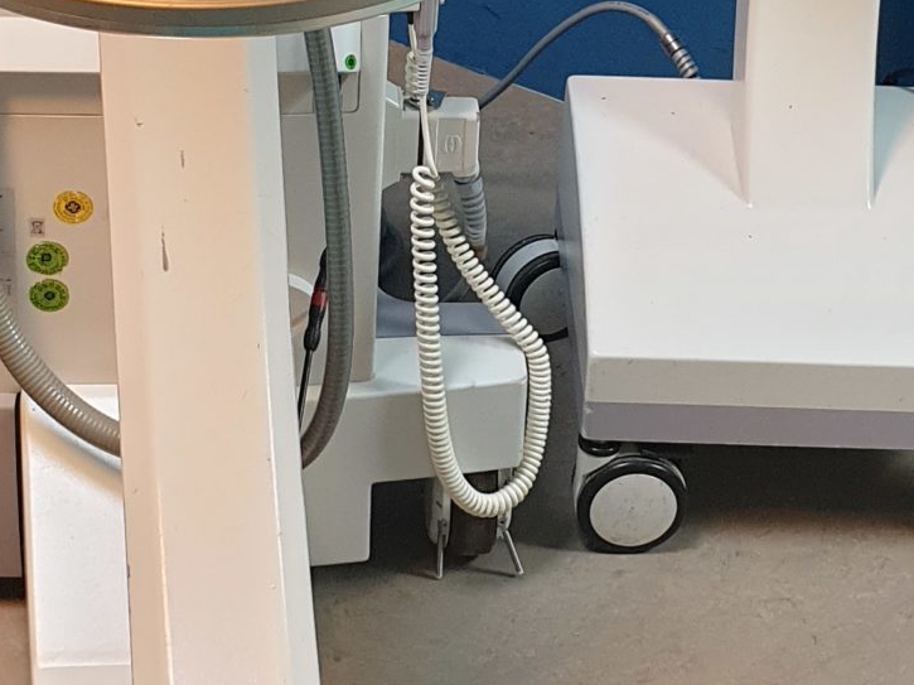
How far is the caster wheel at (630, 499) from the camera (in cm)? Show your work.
Endpoints: (575, 499), (686, 499)
Real span ≈ 12.6 cm
Apparent span = 686 − 575 = 111 px
Focal length ≈ 2420 px
Distance from the camera = focal length × real span ÷ apparent span = 2420 × 12.6 ÷ 111 = 274.7 cm
